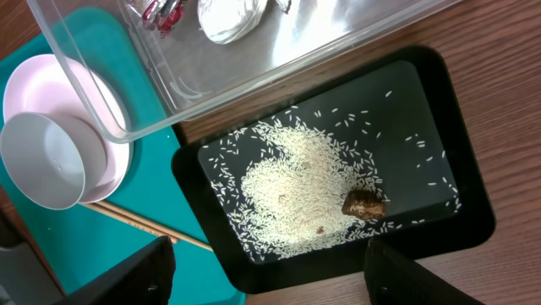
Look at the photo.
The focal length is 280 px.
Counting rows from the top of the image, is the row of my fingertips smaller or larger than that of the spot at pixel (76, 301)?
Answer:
Smaller.
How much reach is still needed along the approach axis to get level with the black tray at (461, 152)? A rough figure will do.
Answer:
Roughly 15 cm.
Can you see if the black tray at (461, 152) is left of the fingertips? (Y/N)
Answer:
N
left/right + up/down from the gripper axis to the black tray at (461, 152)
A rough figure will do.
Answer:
Right by 17 cm / down by 3 cm.
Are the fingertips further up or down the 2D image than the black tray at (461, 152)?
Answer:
Down.
